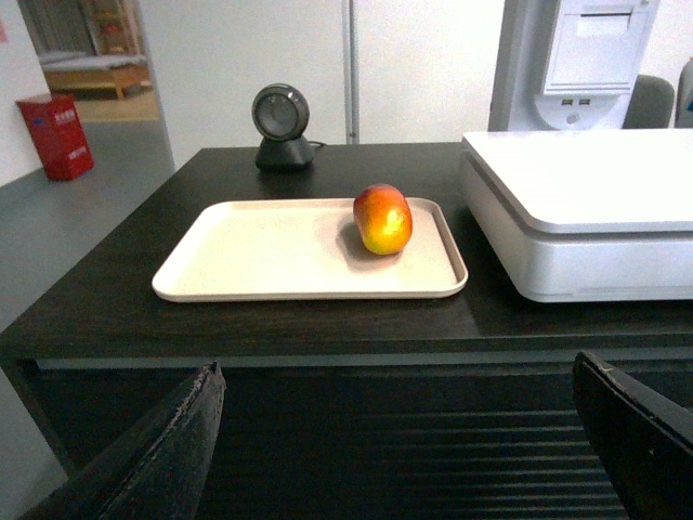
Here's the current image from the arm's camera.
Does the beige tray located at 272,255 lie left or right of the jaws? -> Left.
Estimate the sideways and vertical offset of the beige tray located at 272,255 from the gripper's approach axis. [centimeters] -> 9.9 centimeters left; 15.7 centimeters down.
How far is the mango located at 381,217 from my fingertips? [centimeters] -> 35.1 centimeters.
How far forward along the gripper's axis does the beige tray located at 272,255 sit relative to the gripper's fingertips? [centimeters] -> 34.2 centimeters.
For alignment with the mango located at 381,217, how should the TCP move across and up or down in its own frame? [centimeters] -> 1.8 centimeters right; 10.9 centimeters down.
